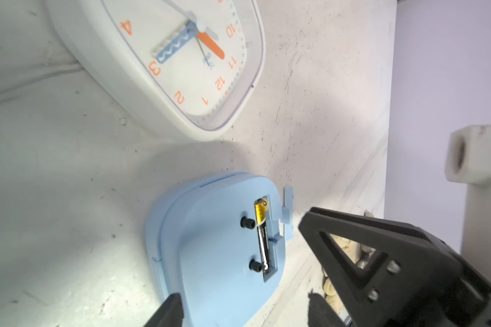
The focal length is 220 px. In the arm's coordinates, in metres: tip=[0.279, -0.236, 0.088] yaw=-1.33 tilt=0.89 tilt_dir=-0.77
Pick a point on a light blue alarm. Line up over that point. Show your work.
Light blue alarm: pixel (205, 250)
Going straight down, the gripper lands at: (206, 282)
Offset right in the image ≈ -0.001 m
Offset up in the image ≈ 0.017 m
Image right, in the arm's axes = (cos(yaw), sin(yaw)) = (cos(-1.33), sin(-1.33)) = (0.238, -0.971)
Image up, in the arm's axes = (-sin(yaw), cos(yaw)) = (0.971, 0.238)
Move = offset right × image right + offset up × image up = -0.001 × (0.238, -0.971) + 0.017 × (0.971, 0.238) = (0.016, 0.005) m
Target = tip + move = (0.279, -0.236) + (0.016, 0.005) = (0.295, -0.231) m
Distance to move = √(0.016² + 0.005²) = 0.017 m
Already lined up (within 0.02 m)? 0.017 < 0.02, so yes
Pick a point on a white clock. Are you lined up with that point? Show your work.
White clock: pixel (173, 53)
Going straight down, the gripper lands at: (206, 282)
Offset right in the image ≈ -0.017 m
Offset up in the image ≈ 0.108 m
Image right, in the arm's axes = (cos(yaw), sin(yaw)) = (cos(-1.33), sin(-1.33)) = (0.238, -0.971)
Image up, in the arm's axes = (-sin(yaw), cos(yaw)) = (0.971, 0.238)
Move = offset right × image right + offset up × image up = -0.017 × (0.238, -0.971) + 0.108 × (0.971, 0.238) = (0.101, 0.042) m
Target = tip + move = (0.279, -0.236) + (0.101, 0.042) = (0.380, -0.194) m
Distance to move = √(0.101² + 0.042²) = 0.109 m
Lined up (within 0.02 m)? 0.109 ≥ 0.02, so no
